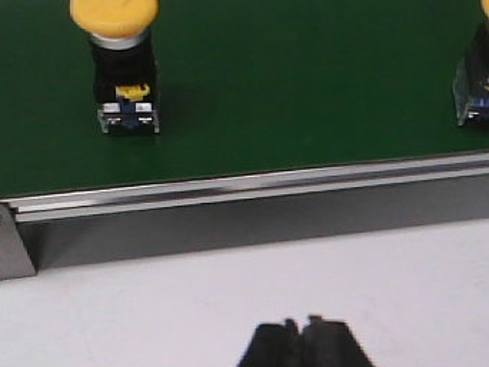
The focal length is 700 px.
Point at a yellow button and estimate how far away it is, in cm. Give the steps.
Position in the image: (113, 4)
Opposite edges: (70, 6), (157, 6)
Span in pixels = 157 - 70 = 87 px
Real span: about 3.8 cm
Distance = focal length * real span / span in pixels = 700 * 3.8 / 87 = 30.6 cm
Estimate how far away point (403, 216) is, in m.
0.436
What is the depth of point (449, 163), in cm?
37.8
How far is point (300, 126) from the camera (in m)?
0.378
